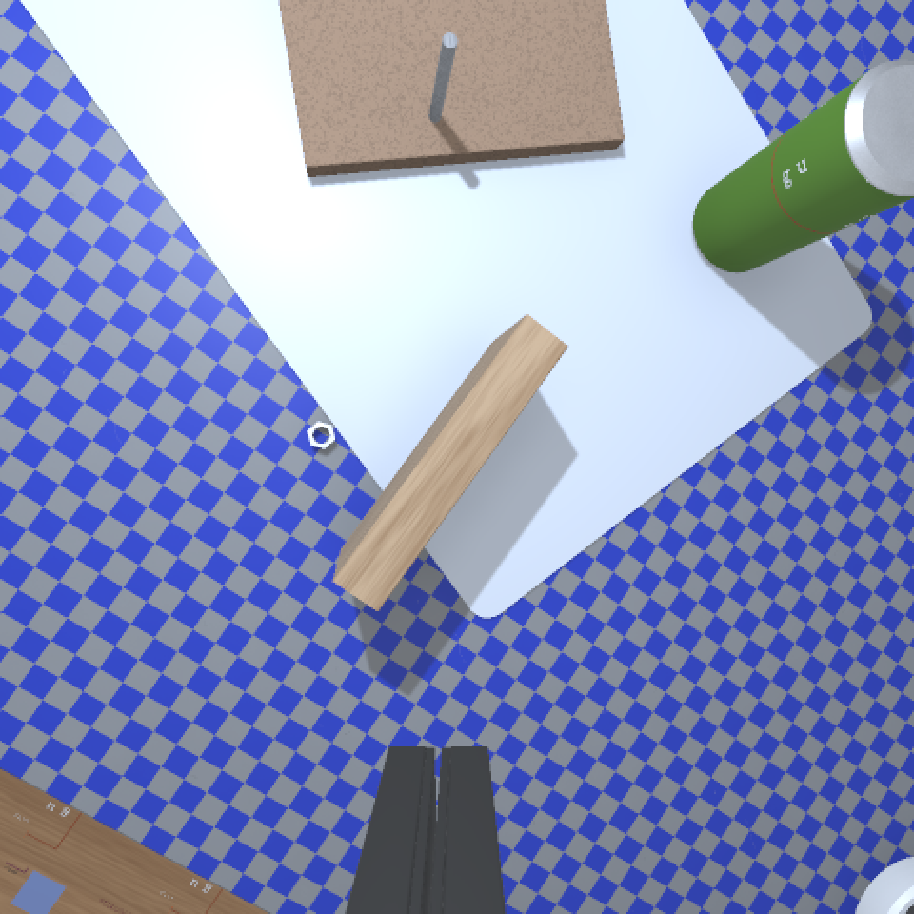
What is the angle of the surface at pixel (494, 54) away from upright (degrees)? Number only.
90
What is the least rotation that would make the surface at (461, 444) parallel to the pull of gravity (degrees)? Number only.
90
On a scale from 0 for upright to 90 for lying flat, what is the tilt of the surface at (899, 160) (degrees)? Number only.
90
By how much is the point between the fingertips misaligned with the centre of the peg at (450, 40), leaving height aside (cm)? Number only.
23
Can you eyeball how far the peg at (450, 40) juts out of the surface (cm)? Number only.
7
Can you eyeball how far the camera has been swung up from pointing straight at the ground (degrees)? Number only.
7
